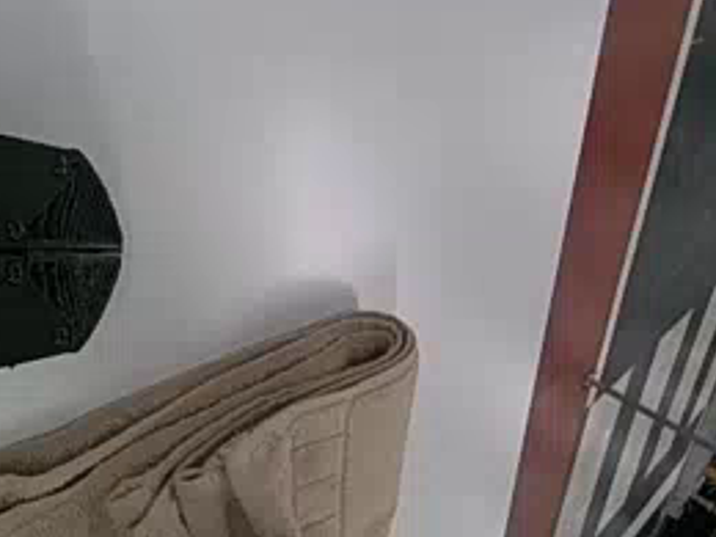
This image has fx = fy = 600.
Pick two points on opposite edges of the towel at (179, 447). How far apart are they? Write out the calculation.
True span ≈ 19.9 cm
Edge pixels: (6, 447), (403, 447)
Apparent span = 403 - 6 = 397 px
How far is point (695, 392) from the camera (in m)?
5.751
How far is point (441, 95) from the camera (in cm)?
32.4
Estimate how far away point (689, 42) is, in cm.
258.0
